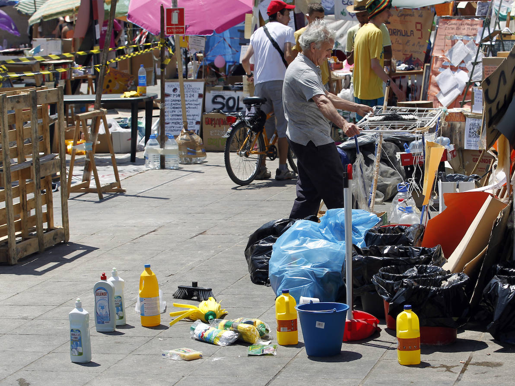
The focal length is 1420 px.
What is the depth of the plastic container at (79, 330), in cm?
856.2
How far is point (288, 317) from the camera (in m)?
8.906
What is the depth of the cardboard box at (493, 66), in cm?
1371.9
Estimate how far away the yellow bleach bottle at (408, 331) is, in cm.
813.3
